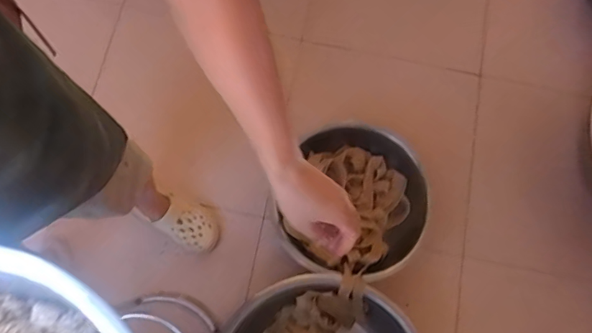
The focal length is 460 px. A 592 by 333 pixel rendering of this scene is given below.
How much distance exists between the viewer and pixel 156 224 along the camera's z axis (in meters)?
1.208

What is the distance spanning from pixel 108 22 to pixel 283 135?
1133 millimetres

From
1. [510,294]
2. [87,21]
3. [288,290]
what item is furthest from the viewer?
[87,21]

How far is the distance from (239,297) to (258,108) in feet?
2.930

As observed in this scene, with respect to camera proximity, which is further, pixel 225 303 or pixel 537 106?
pixel 537 106

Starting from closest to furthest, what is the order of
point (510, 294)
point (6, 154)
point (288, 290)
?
point (6, 154), point (288, 290), point (510, 294)

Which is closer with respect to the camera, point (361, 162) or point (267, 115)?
point (267, 115)

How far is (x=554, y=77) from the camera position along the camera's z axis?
1.406 meters

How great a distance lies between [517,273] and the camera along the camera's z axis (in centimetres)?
129.3

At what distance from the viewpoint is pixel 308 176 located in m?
0.506

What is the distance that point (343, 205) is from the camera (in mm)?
519

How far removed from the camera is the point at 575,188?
1.334 meters

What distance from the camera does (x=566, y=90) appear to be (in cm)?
137.0

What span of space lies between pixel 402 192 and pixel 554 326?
1.724 ft

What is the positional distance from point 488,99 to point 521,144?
0.180m

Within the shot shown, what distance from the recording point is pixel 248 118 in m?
0.473

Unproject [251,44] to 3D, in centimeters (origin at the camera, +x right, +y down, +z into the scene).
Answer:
(-4.1, -11.4, 42.4)

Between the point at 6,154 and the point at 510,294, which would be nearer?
the point at 6,154

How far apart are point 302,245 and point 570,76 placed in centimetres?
96.6

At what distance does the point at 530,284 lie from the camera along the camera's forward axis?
1274 millimetres

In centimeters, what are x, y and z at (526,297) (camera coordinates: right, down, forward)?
(63.5, 36.2, 125.7)

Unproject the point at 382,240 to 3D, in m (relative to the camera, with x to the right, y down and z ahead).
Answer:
(0.228, 0.194, 1.203)

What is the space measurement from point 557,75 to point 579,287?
0.631 metres
